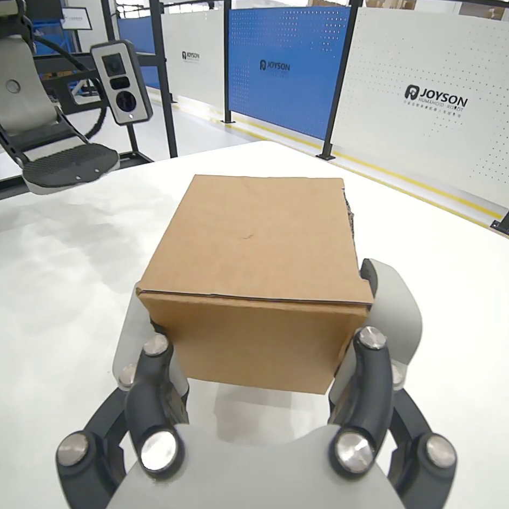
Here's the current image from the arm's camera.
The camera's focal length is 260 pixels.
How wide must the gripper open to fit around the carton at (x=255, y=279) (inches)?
approximately 3.1 inches
